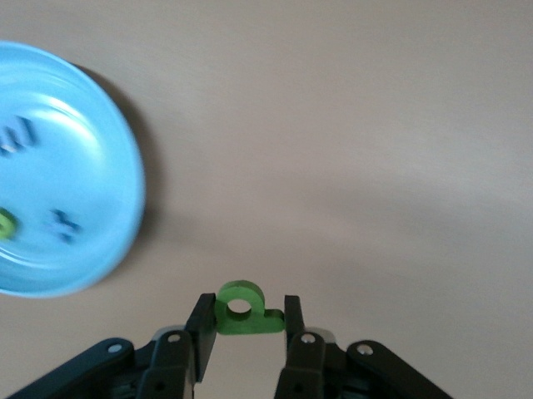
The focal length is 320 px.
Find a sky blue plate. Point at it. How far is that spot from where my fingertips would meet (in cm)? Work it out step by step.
Where the fingertips would meet: at (248, 324), depth ≈ 16.4 cm
Sky blue plate: at (72, 176), depth ≈ 27.1 cm
Forward = object depth − fingertip depth = 27.1 − 16.4 = 10.7 cm
Right of the fingertips ≈ -15.5 cm
Down from the fingertips ≈ -8.5 cm
Straight-line distance = √(forward² + right² + down²) = √(10.7² + (-15.5)² + (-8.5)²) = 20.7 cm
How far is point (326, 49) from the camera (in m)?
0.254
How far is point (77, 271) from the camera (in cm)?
27.5
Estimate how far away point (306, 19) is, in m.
0.250
